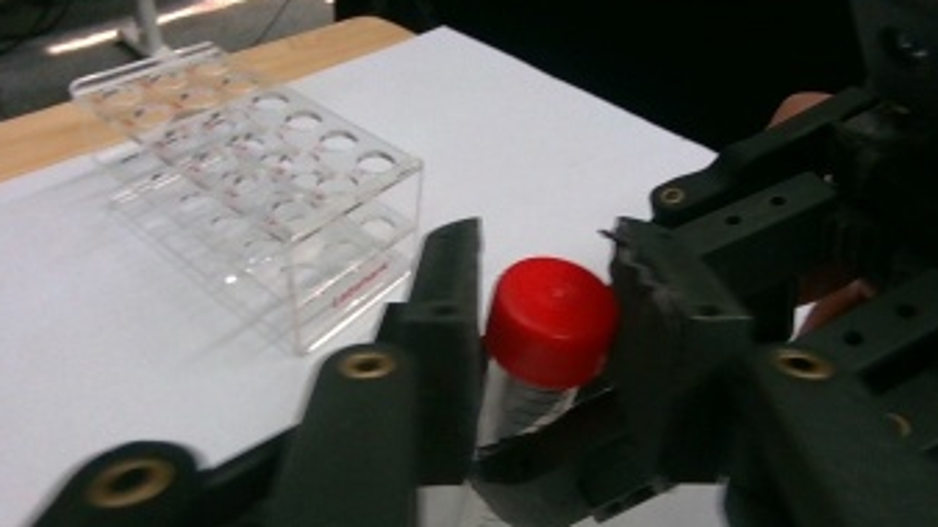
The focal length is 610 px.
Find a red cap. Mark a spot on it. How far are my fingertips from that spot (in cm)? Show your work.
Where the fingertips would meet: at (542, 291), depth ≈ 11.4 cm
Red cap: at (550, 320), depth ≈ 9.2 cm
Forward = object depth - fingertip depth = 9.2 - 11.4 = -2.2 cm
Right of the fingertips ≈ -0.1 cm
Down from the fingertips ≈ 0.3 cm
Distance = √(forward² + right² + down²) = √((-2.2)² + (-0.1)² + 0.3²) = 2.2 cm
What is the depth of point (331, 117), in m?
0.30
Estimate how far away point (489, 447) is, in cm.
10.9
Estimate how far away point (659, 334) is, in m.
0.08
